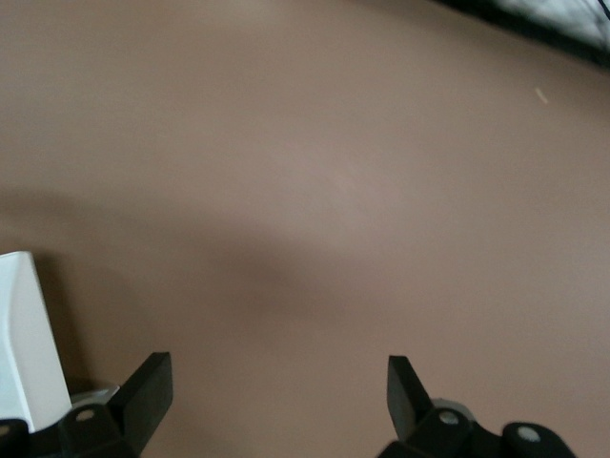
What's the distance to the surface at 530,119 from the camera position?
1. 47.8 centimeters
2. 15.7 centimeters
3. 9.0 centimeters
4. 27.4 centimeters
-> 1. 47.8 centimeters
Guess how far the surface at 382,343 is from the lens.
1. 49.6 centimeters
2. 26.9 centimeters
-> 1. 49.6 centimeters
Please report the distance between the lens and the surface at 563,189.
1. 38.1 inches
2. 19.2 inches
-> 2. 19.2 inches
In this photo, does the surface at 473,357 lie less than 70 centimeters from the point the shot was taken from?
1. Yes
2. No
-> 1. Yes
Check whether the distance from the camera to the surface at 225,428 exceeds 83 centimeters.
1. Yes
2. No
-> 2. No
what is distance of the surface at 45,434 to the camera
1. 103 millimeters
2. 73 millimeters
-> 1. 103 millimeters
